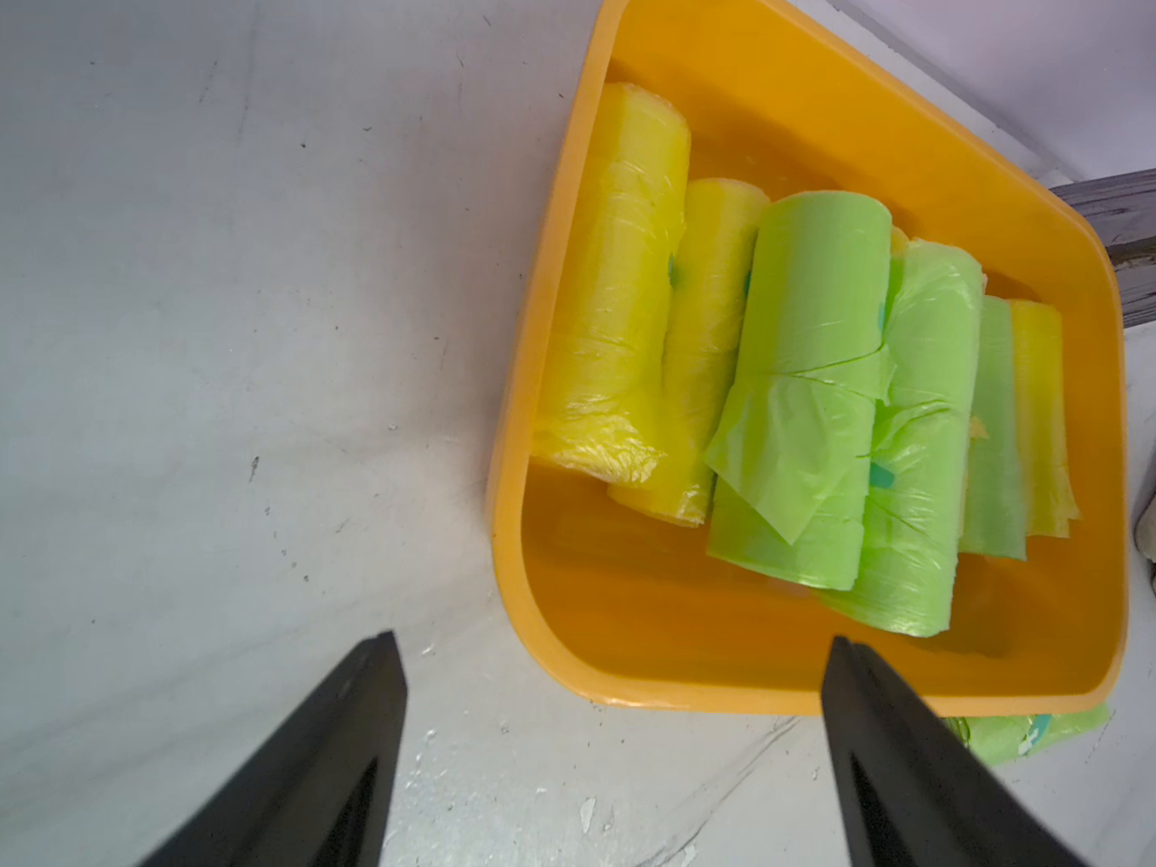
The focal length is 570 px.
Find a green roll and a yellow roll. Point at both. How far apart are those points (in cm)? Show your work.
Green roll: at (788, 456), depth: about 18.0 cm
Yellow roll: at (726, 204), depth: about 23.4 cm
Difference across the image: about 8.8 cm
Depth difference = 23.4 - 18.0 = 5.4 cm
Straight-line distance = sqrt(difference across the image^2 + depth difference^2) = sqrt(8.8^2 + 5.4^2) = 10.3 cm
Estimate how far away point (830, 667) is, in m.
0.095
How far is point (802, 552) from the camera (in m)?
0.177
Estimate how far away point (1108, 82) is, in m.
0.430
